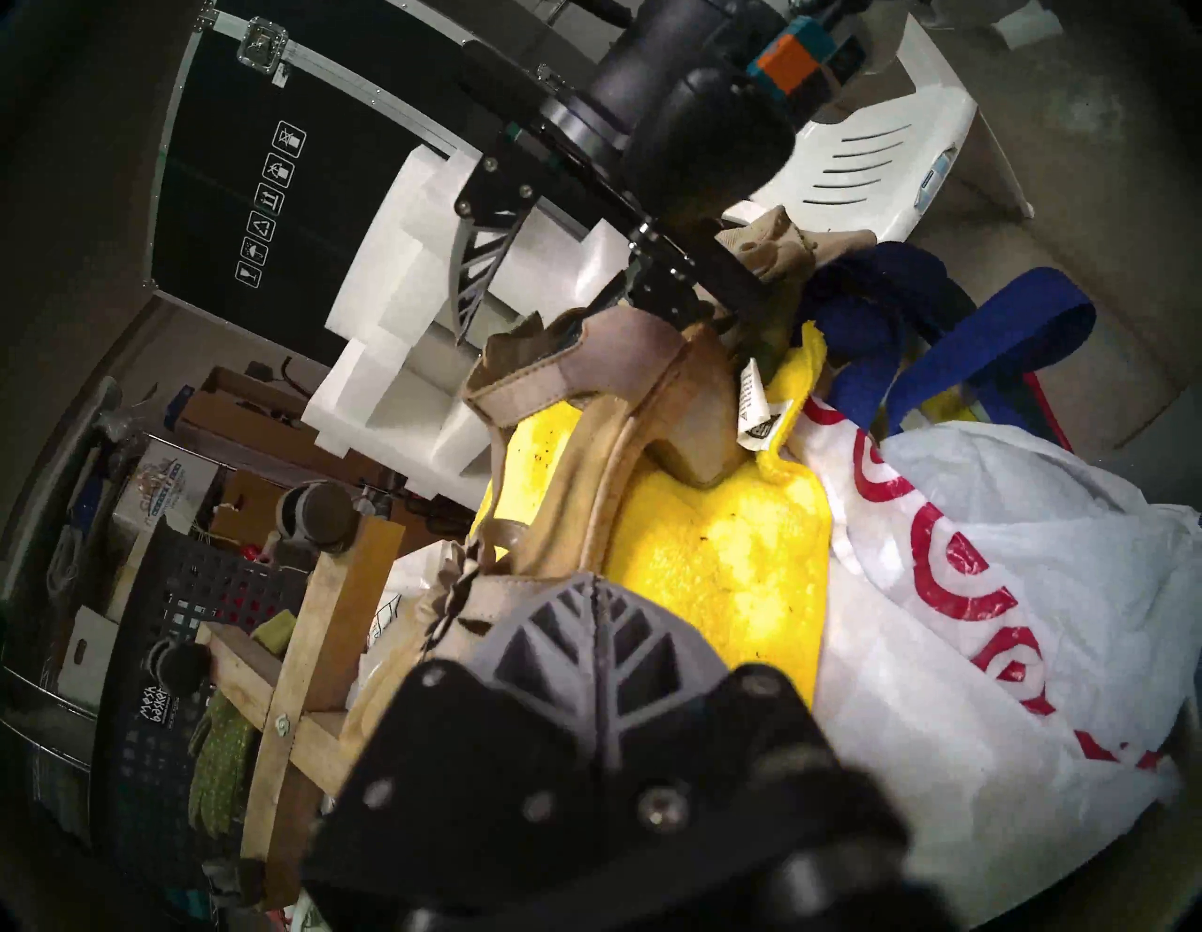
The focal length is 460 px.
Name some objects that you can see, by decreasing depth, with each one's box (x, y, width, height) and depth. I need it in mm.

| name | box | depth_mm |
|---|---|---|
| cardboard box | [175, 367, 214, 122] | 2264 |
| cardboard box | [209, 470, 78, 79] | 1788 |
| cardboard box | [110, 439, 109, 111] | 1640 |
| white foam block | [302, 342, 187, 167] | 1127 |
| white foam block | [431, 398, 59, 76] | 1112 |
| white foam block | [326, 146, 119, 194] | 966 |
| white foam block | [489, 208, 92, 115] | 789 |
| white plastic chair | [724, 16, 309, 225] | 777 |
| white plastic bag | [345, 540, 108, 170] | 437 |
| green glove | [188, 611, 108, 227] | 336 |
| wooden frame with casters | [196, 517, 208, 392] | 288 |
| yellow cloth | [497, 323, 334, 381] | 176 |

